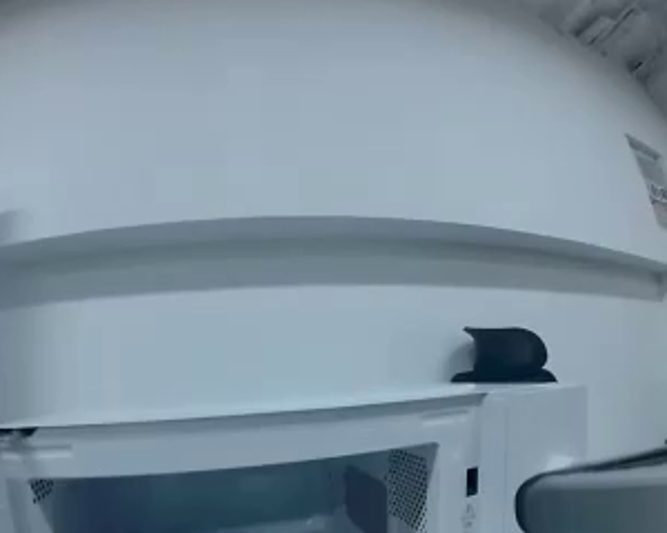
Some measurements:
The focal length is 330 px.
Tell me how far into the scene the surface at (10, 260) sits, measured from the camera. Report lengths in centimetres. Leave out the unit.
81.3
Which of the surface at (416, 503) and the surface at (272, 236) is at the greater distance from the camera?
surface at (272, 236)
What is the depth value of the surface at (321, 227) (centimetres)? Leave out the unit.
107.1
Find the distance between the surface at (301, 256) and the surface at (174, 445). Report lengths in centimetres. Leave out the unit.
96.0
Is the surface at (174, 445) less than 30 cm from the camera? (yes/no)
Yes.
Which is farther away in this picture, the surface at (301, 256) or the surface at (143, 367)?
surface at (301, 256)
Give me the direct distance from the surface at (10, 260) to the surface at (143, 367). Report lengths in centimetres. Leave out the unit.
59.7
